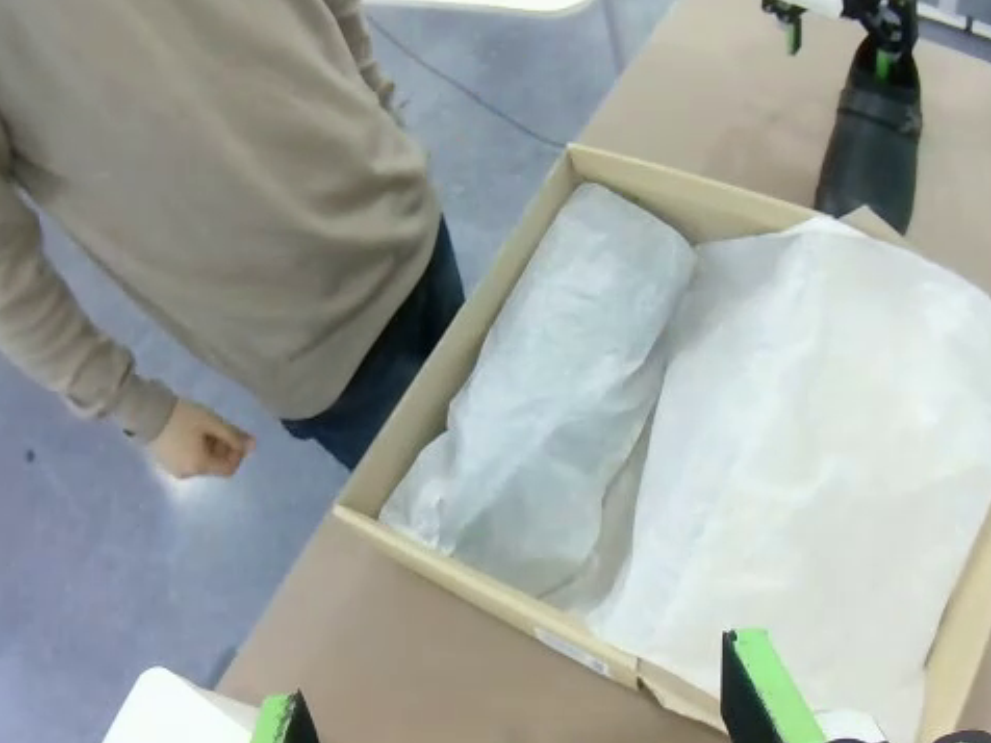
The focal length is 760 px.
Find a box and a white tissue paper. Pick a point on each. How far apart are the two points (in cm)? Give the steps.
Box: pixel (713, 211), depth ~ 53.0 cm
White tissue paper: pixel (504, 492), depth ~ 48.3 cm
Difference across the image ~ 26.1 cm
Depth difference = 53.0 - 48.3 = 4.7 cm
Straight-line distance = sqrt(difference across the image**2 + depth difference**2) = sqrt(26.1**2 + 4.7**2) = 26.5 cm
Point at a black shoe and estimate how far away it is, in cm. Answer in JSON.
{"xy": [869, 169], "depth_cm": 54.6}
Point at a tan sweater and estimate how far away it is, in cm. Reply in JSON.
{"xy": [175, 86], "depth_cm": 46.3}
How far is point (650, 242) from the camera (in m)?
0.525
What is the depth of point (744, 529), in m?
0.413
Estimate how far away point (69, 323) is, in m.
0.548
